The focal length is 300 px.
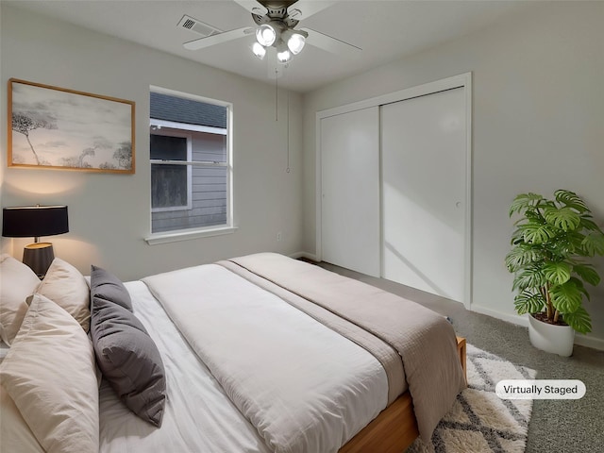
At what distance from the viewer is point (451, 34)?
2.77 m

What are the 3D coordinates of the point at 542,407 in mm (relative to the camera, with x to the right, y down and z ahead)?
(1310, 986, 1642)

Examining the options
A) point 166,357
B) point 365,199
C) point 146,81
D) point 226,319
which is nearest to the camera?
point 166,357

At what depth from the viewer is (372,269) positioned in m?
3.88

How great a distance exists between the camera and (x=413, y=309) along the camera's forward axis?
1.62 metres

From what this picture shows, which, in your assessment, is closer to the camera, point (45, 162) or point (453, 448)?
point (453, 448)

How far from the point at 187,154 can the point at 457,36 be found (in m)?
3.07

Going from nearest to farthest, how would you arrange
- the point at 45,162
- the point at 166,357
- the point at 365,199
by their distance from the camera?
the point at 166,357
the point at 45,162
the point at 365,199

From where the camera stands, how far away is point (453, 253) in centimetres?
304

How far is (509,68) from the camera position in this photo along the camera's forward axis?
255 cm

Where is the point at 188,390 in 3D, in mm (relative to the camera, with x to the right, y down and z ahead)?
(-413, 594, 1093)

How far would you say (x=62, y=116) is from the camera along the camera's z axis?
259cm

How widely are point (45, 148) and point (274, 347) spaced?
8.70 feet

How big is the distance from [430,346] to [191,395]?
3.45ft

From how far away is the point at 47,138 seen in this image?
2.52m

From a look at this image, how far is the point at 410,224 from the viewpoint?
3402 mm

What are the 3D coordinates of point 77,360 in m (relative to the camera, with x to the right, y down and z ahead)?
(-0.72, 0.43, 0.96)

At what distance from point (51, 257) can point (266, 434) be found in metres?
2.37

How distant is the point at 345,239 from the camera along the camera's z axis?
4.17 m

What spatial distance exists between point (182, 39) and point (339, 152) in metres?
2.21

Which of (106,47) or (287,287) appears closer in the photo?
(287,287)

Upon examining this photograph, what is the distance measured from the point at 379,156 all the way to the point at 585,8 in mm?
1976

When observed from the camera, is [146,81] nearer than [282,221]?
Yes
